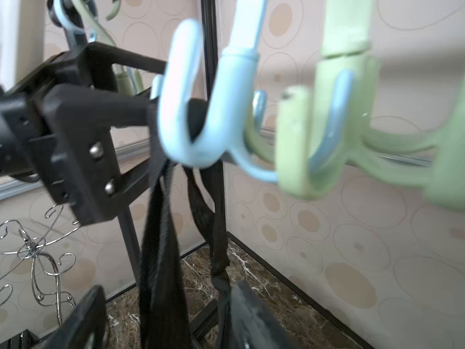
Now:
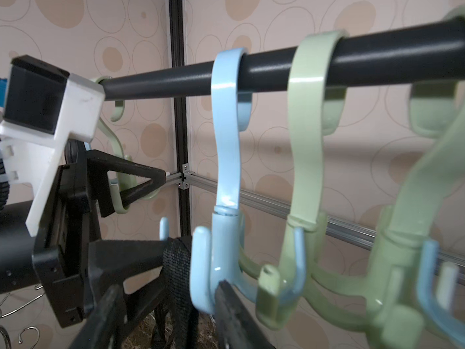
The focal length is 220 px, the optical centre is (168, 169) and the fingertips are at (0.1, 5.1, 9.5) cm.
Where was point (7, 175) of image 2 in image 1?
out of view
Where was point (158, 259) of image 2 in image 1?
[140, 111]
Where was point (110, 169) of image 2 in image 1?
[114, 62]
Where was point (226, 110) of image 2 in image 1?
out of view
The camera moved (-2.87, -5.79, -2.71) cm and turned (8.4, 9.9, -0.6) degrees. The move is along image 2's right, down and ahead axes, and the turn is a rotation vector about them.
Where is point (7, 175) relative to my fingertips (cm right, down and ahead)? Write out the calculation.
In image 1: out of view, so can't triangulate
Depth ≈ 13.1 cm
Right of the camera = (x - centre x) · depth / focal length = (7 - 168) · 13.1 / 220 = -9.6 cm
Down from the camera = (y - centre y) · depth / focal length = (175 - 169) · 13.1 / 220 = 0.4 cm
From the fingertips = (right, down, depth) - fingertips = (-9.6, 0.4, 13.1) - (0.1, 5.1, 9.5) = (-9.7, -4.7, 3.6) cm
Between the fingers? no
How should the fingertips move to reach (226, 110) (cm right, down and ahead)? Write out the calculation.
In image 1: out of view, so can't triangulate
Depth ≈ 9.2 cm
Right of the camera ≈ 2.4 cm
Down from the camera ≈ -2.3 cm
From the fingertips = (right, down, depth) - fingertips = (2.4, -2.3, 9.2) - (0.1, 5.1, 9.5) = (2.3, -7.4, -0.3) cm
Between the fingers? no
